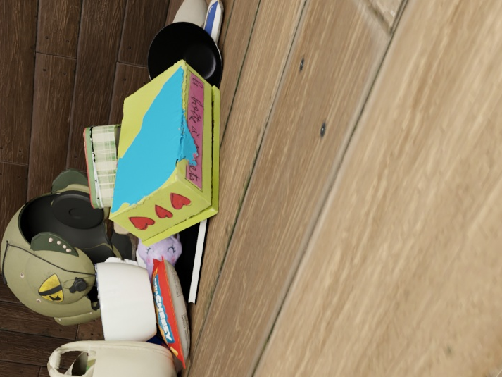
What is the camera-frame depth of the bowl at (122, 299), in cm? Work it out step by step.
Edges: (118, 257), (128, 341)
Actual size parallel to the image plane ≈ 10.6 cm
Size in the image = √((128 - 118)² + (341 - 257)²) = 85 px
Focal length ≈ 650 px
Distance from the camera = focal length · actual size / size in the image = 650 · 10.6 / 85 = 81.1 cm
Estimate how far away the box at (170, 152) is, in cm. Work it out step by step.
Edges: (181, 60), (160, 240)
Actual size parallel to the image plane ≈ 23.4 cm
Size in the image = √((181 - 160)² + (240 - 60)²) = 181 px
Distance from the camera = focal length · actual size / size in the image = 650 · 23.4 / 181 = 84.0 cm
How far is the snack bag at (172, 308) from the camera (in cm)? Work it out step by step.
Edges: (163, 259), (180, 370)
Actual size parallel to the image plane ≈ 14.2 cm
Size in the image = √((180 - 163)² + (370 - 259)²) = 112 px
Distance from the camera = focal length · actual size / size in the image = 650 · 14.2 / 112 = 82.4 cm
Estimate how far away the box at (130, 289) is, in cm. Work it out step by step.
Edges: (126, 259), (126, 330)
Actual size parallel to the image plane ≈ 10.8 cm
Size in the image = 330 - 259 = 71 px
Distance from the camera = focal length · actual size / size in the image = 650 · 10.8 / 71 = 98.9 cm
